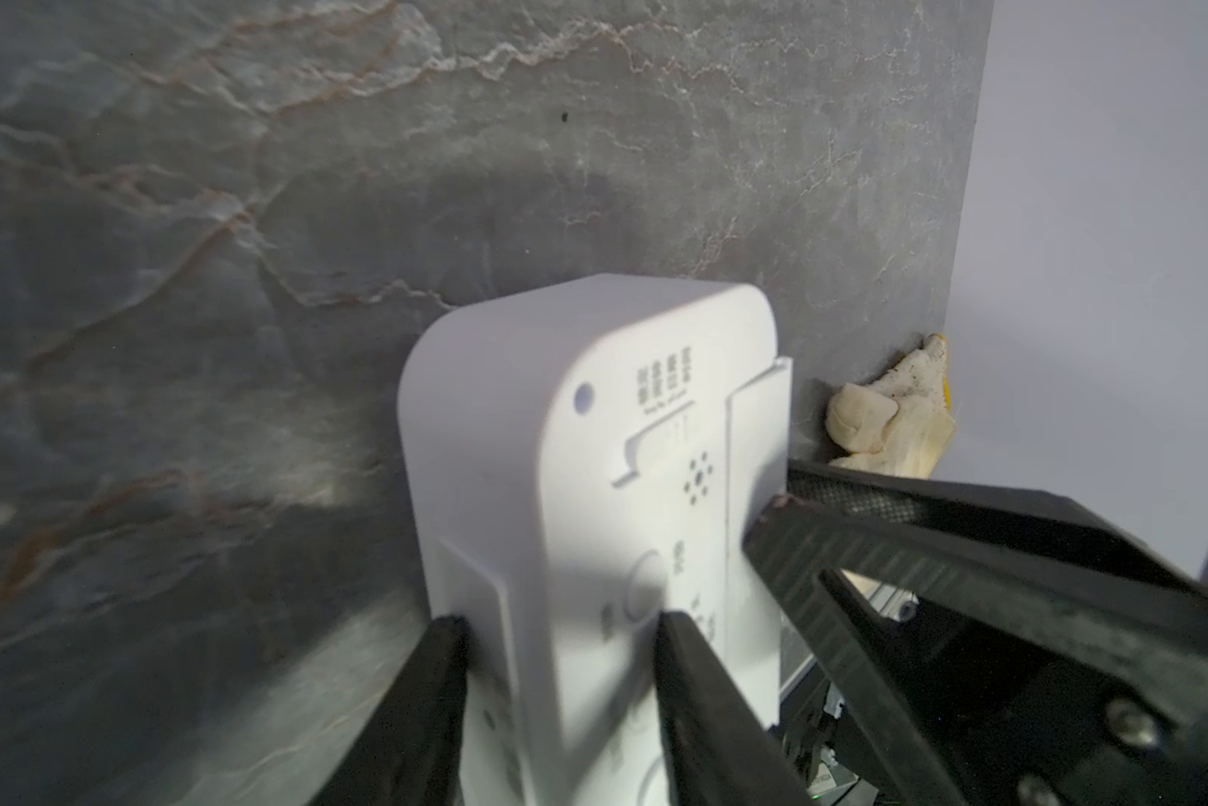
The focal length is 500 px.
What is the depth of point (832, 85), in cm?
23.2
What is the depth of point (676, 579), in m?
0.10
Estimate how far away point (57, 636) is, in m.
0.07
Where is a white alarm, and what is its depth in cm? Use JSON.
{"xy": [595, 400], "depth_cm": 7.8}
